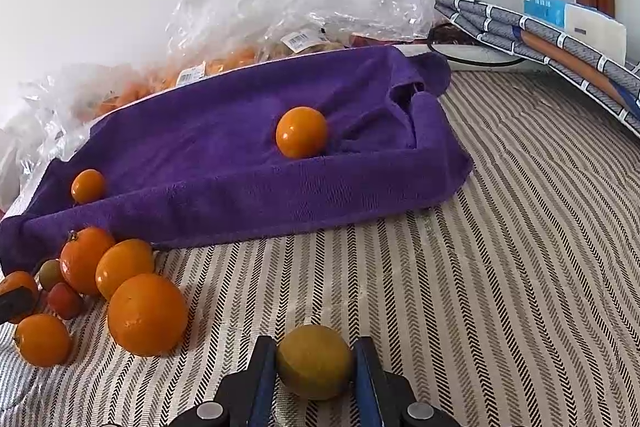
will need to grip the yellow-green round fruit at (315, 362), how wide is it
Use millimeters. Approximately 25 mm.
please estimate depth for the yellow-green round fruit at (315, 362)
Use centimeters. It's roughly 10.7 cm from the lens.
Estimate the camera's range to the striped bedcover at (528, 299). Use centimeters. Depth: 12.6 cm.
